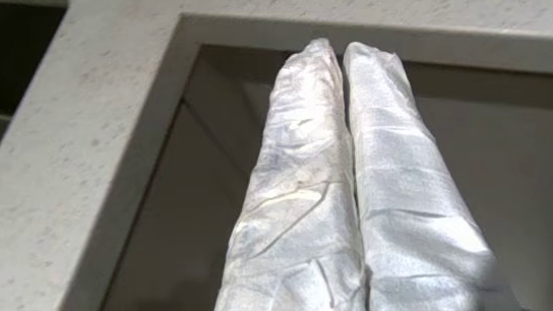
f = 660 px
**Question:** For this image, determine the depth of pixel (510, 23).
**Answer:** 15.0 in.

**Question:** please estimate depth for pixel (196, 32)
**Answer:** 19.3 in.

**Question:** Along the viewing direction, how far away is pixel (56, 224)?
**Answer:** 16.5 in.

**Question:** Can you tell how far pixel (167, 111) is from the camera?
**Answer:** 18.8 in.

